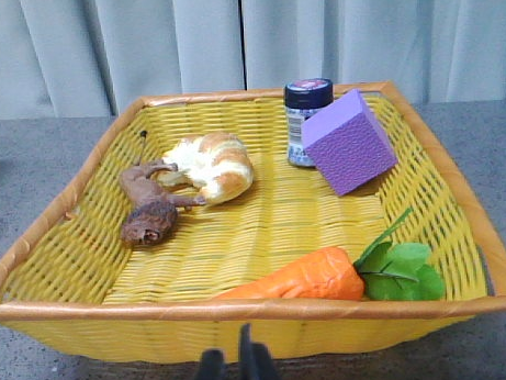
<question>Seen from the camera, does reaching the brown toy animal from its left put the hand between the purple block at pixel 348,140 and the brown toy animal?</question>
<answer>no</answer>
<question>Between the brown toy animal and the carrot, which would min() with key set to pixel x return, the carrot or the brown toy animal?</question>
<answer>the brown toy animal</answer>
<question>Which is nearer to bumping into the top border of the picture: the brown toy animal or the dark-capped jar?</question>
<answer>the dark-capped jar</answer>
